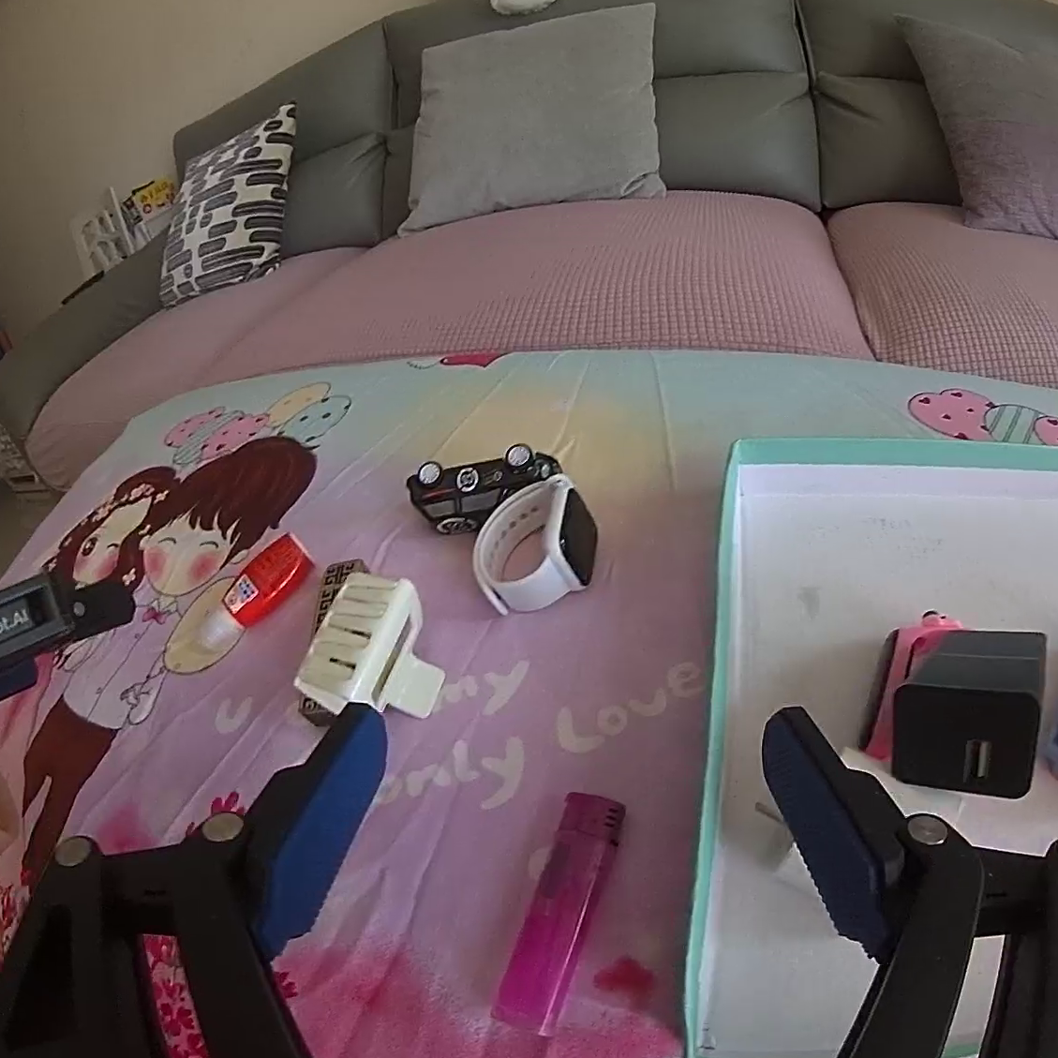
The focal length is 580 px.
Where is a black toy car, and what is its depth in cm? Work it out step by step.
Location: (456, 499)
Opposite edges: (413, 504), (549, 477)
Apparent span = √((549 − 413)² + (504 − 477)²) = 139 px
True span ≈ 6.6 cm
Distance from the camera = focal length × true span ÷ apparent span = 580 × 6.6 ÷ 139 = 27.5 cm
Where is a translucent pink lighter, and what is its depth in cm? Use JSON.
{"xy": [535, 985], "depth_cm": 13.4}
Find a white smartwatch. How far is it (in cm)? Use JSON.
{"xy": [550, 507], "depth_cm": 23.9}
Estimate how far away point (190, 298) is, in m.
0.952
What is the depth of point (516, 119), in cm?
65.9
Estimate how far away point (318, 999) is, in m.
0.138
